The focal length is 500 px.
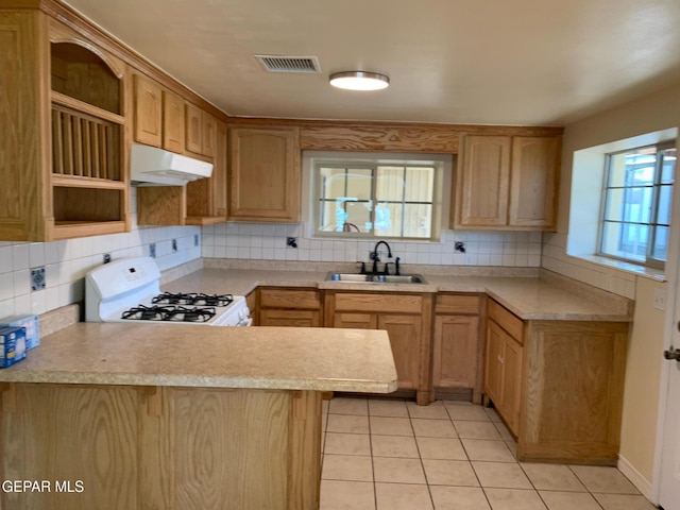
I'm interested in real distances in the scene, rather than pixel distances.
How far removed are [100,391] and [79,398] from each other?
3.3 inches

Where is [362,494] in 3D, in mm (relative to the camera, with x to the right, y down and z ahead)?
(118, 1242, 2604)

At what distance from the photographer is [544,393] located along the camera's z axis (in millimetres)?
2963

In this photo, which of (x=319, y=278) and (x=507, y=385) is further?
(x=319, y=278)

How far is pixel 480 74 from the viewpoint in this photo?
2.43 meters

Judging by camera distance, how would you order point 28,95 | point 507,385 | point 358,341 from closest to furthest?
1. point 28,95
2. point 358,341
3. point 507,385

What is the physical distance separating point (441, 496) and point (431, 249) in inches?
84.2

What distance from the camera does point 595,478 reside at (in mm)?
2828

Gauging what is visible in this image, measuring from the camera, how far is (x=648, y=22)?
5.59 feet

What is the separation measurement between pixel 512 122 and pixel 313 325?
2.12 metres

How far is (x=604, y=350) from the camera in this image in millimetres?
2910

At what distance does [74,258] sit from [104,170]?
0.50 meters

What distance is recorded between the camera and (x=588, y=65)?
2.20 m

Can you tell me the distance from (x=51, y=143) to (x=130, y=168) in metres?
0.55

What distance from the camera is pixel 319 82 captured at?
2670 mm

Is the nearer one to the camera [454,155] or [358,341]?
[358,341]

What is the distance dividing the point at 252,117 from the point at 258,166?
37 centimetres

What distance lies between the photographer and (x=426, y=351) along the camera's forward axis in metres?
3.77

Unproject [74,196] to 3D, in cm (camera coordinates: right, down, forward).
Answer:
(-119, -27, 226)

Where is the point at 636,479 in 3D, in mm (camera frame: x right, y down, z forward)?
(1620, 1226, 2740)

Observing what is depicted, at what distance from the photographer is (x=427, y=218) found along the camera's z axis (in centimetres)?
441

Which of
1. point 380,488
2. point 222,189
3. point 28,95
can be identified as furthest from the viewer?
point 222,189

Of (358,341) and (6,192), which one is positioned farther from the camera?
(358,341)
